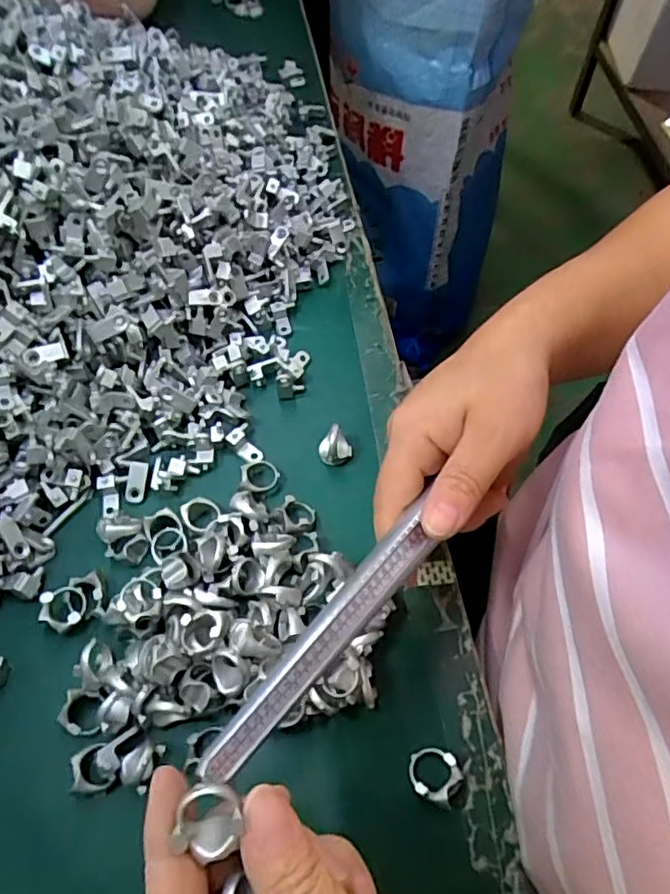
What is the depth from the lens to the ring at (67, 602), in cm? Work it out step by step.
Edge pixels: (38, 620), (104, 588)
True span parallel to the image plane ≈ 3.7 cm
Apparent span = √((104 - 38)² + (620 - 588)²) = 73 px
Focal length ≈ 610 px
Distance from the camera = focal length × true span / apparent span = 610 × 3.7 / 73 = 30.9 cm
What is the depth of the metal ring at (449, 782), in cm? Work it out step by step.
Edge pixels: (437, 747), (437, 806)
True span parallel to the image plane ≈ 2.6 cm
Apparent span = 806 - 747 = 59 px
Distance from the camera = focal length × true span / apparent span = 610 × 2.6 / 59 = 26.9 cm
